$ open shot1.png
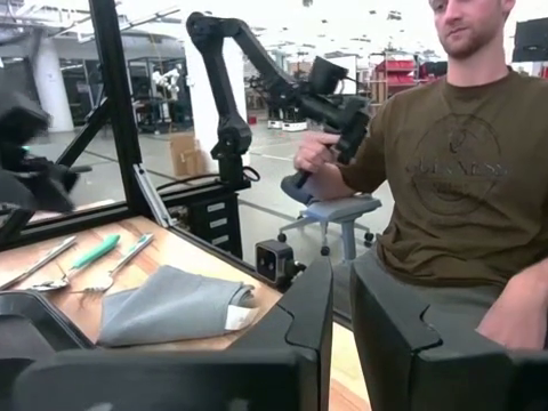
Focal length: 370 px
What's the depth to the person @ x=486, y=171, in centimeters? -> Roughly 56.2 centimeters.
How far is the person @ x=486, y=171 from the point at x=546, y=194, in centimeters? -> Roughly 9.4 centimeters.
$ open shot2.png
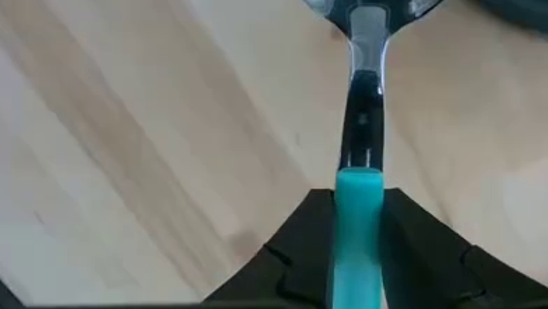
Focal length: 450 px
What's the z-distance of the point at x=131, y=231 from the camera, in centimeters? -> Roughly 19.6 centimeters.
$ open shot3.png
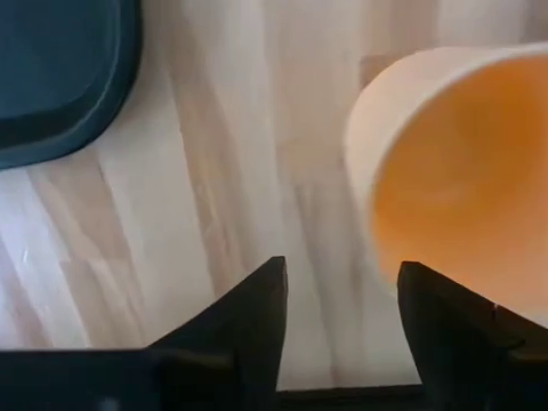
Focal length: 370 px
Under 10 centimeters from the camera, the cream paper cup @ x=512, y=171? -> No.
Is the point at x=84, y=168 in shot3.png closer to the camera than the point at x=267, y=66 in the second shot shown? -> No.
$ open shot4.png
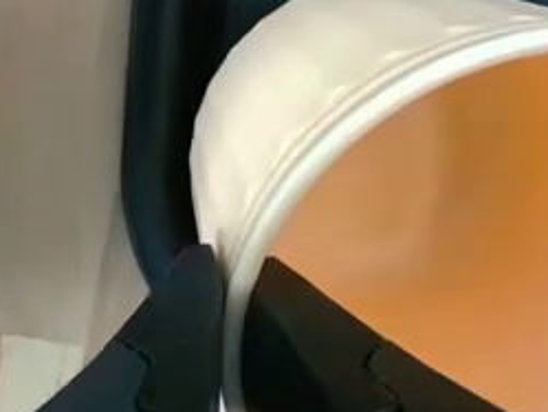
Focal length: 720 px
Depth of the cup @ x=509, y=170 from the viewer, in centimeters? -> Roughly 16.7 centimeters.
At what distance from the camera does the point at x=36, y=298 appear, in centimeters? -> Roughly 20.3 centimeters.
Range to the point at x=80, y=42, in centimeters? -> Roughly 17.7 centimeters.
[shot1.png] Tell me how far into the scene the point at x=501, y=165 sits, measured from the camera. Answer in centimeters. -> Roughly 54.9 centimeters.
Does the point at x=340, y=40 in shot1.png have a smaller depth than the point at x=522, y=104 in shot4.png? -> No.
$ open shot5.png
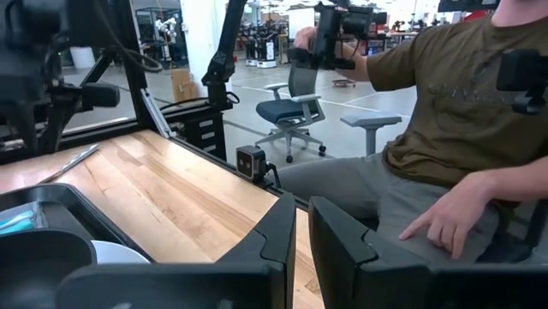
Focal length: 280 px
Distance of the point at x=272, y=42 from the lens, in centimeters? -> Roughly 430.7 centimeters.
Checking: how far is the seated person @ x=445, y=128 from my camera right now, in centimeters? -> Roughly 54.4 centimeters.
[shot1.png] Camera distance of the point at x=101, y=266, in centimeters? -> Roughly 59.0 centimeters.
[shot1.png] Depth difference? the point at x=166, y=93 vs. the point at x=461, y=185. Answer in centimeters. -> Roughly 383.8 centimeters.
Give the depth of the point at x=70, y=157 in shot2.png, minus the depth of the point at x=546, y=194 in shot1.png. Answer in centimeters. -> -34.6 centimeters.
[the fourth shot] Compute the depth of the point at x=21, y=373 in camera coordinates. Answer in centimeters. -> Roughly 21.1 centimeters.
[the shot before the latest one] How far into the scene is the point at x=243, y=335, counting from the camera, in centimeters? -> Roughly 9.4 centimeters.
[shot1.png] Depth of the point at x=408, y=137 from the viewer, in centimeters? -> Roughly 66.2 centimeters.
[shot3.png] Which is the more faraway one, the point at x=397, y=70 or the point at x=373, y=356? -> The point at x=373, y=356.
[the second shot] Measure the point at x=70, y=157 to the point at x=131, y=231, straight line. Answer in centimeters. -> Roughly 3.8 centimeters.
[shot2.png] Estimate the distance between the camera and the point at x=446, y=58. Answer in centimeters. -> Roughly 15.9 centimeters.
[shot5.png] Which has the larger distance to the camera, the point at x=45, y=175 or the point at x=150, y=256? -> The point at x=45, y=175.
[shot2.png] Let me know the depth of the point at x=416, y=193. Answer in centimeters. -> Roughly 17.7 centimeters.
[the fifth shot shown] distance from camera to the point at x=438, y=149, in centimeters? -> Roughly 55.2 centimeters.
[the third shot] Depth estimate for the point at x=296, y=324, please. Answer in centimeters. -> Roughly 24.6 centimeters.
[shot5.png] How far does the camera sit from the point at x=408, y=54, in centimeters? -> Roughly 59.6 centimeters.
